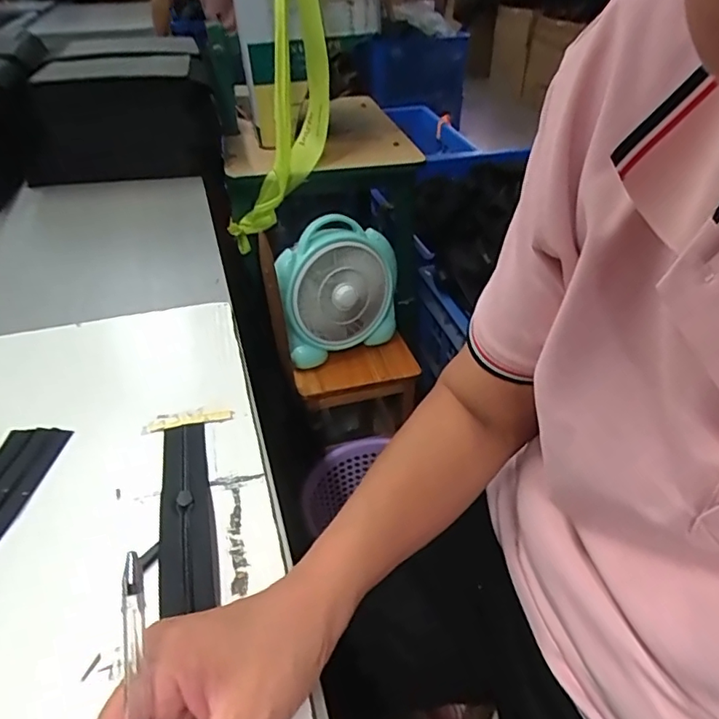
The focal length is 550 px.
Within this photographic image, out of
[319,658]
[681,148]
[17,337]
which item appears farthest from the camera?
[17,337]

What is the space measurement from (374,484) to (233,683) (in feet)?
0.47

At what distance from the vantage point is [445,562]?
0.43 m

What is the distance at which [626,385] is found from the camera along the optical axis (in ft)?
0.85

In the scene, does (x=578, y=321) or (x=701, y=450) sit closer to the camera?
(x=701, y=450)

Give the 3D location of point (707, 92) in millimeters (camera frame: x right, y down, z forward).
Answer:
(128, -98, 203)

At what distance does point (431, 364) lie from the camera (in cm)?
121.5

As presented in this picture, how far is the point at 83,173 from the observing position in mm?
1019

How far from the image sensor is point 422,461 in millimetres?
370

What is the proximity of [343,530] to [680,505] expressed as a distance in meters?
0.17

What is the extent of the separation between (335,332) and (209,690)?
79.1cm

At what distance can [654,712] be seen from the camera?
11.49 inches

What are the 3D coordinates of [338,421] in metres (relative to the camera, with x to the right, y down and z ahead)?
(-0.054, 0.156, 1.383)

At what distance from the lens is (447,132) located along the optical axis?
2.05m

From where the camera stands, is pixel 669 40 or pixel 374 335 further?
pixel 374 335

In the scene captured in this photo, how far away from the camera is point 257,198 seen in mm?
931

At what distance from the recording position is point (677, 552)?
26.1cm

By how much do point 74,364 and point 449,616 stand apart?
1.466ft

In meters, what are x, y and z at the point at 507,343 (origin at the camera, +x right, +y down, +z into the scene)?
(0.092, -0.010, 0.344)

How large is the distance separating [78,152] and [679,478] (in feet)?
3.36

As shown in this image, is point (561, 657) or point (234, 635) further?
point (561, 657)

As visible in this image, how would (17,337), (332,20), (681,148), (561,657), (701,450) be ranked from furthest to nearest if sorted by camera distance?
(332,20)
(17,337)
(561,657)
(701,450)
(681,148)

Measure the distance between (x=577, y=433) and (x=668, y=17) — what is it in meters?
0.19
